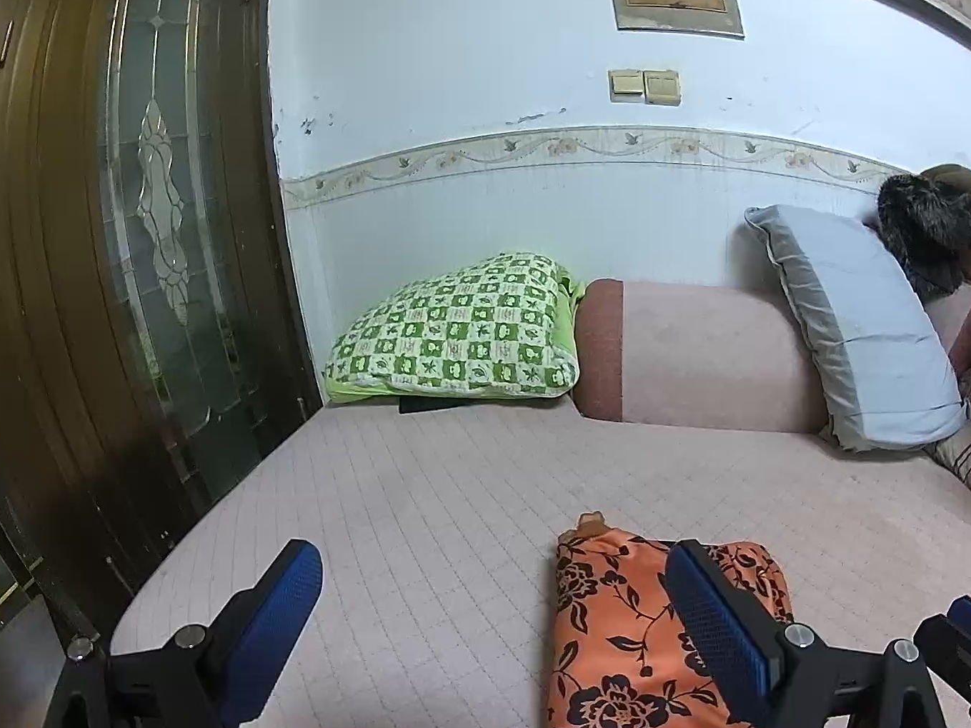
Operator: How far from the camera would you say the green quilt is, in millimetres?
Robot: Approx. 827 millimeters.
